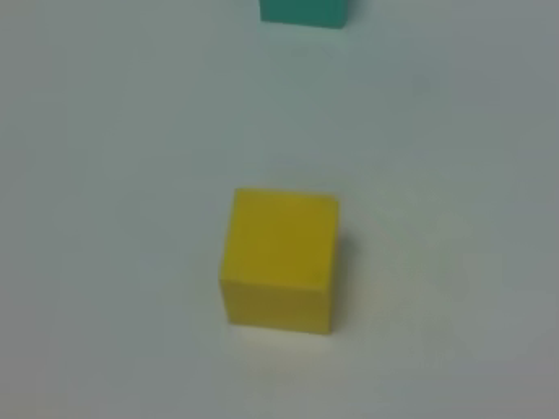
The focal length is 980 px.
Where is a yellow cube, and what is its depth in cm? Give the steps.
Position in the image: (278, 262)
Edge pixels: (273, 327), (285, 191)
Size in pixels = √((285 - 273)² + (327 - 191)²) = 137 px
True size ≈ 4.7 cm
Distance from the camera = focal length × true size / size in pixels = 980 × 4.7 / 137 = 33.6 cm
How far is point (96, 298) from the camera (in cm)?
35.7
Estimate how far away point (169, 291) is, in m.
0.356
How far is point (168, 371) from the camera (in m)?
0.337
